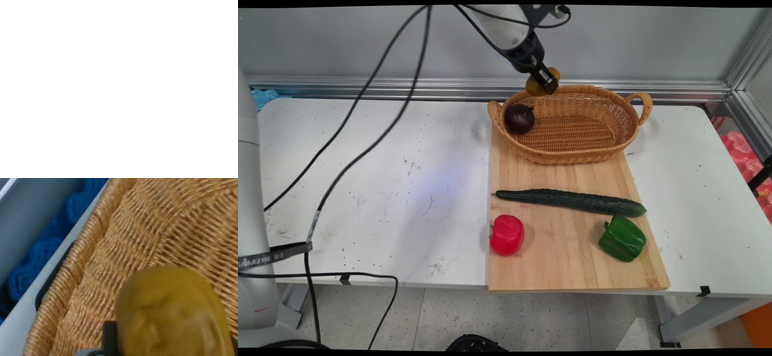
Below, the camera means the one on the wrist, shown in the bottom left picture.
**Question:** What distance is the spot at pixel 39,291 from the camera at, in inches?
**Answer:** 13.8 inches

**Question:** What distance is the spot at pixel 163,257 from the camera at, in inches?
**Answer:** 13.5 inches

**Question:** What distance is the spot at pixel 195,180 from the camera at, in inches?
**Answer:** 14.1 inches

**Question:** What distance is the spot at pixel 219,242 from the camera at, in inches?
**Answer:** 13.5 inches

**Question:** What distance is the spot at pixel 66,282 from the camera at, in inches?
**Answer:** 12.3 inches

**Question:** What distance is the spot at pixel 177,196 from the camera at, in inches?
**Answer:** 14.0 inches

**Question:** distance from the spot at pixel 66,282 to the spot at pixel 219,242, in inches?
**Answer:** 5.2 inches

